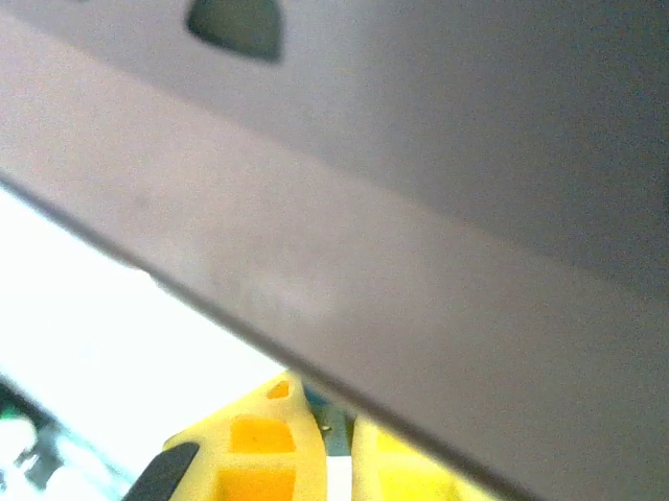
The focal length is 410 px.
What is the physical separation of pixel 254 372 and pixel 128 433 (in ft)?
0.358

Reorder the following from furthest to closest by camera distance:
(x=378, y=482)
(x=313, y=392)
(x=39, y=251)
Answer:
(x=39, y=251)
(x=313, y=392)
(x=378, y=482)

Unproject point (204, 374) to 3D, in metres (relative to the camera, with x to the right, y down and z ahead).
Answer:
(-0.053, 0.051, 0.169)

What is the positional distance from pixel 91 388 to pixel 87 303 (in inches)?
2.21

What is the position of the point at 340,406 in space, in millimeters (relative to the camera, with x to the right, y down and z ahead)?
(1, 29, 75)

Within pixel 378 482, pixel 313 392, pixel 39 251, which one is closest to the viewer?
pixel 378 482

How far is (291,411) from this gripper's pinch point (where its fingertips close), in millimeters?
23

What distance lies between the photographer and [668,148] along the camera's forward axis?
0.262 feet

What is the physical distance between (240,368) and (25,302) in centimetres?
14.3

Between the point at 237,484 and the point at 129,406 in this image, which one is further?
the point at 129,406

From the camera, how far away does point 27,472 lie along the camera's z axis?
11.03 inches

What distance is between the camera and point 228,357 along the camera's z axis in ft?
0.523

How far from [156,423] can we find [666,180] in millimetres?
215

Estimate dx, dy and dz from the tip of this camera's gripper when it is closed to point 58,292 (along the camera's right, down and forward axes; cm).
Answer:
(-13.6, -1.3, 10.6)

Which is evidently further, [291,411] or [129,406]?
[129,406]

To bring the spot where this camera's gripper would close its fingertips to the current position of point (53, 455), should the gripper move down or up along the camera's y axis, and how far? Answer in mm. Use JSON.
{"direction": "down", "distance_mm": 100}

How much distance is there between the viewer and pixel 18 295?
0.717 ft

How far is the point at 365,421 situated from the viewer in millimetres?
71

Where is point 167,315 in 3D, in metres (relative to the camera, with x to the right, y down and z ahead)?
(-0.068, 0.027, 0.168)

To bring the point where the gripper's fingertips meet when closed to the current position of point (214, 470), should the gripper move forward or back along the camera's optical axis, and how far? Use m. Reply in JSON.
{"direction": "back", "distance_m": 0.037}

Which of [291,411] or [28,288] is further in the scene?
[28,288]

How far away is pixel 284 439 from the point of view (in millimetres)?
70

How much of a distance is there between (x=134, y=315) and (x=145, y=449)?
0.081 metres

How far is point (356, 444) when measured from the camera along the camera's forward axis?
0.208ft

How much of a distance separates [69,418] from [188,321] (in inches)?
5.56

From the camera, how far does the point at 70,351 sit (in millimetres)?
213

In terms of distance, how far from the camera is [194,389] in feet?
0.575
